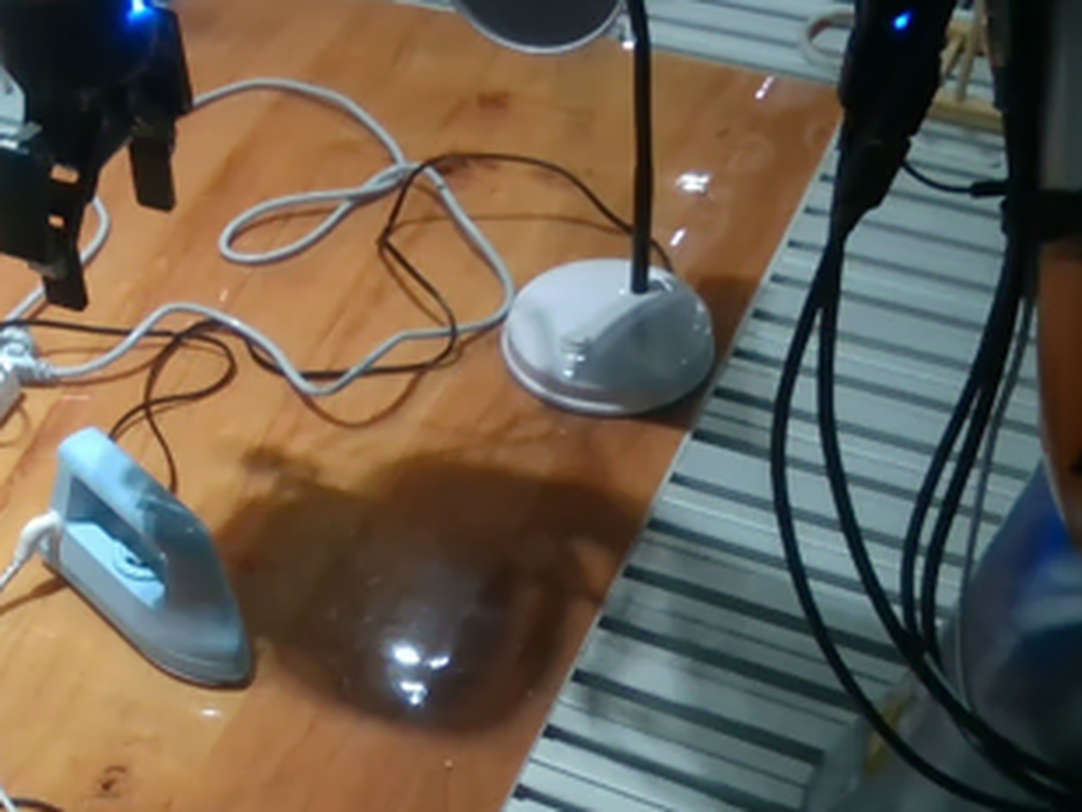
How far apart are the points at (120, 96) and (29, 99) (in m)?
0.052
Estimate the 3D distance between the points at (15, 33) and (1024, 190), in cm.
42.8
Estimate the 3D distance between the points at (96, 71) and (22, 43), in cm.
3.4
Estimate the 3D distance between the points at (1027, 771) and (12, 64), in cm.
54.0
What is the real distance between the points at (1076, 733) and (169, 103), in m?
0.527
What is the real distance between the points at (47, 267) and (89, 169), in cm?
5.4
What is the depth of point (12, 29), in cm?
71.4
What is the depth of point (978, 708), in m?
0.685
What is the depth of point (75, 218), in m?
0.773
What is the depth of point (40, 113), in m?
0.740
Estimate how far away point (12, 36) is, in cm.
71.7
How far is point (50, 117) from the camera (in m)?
0.738
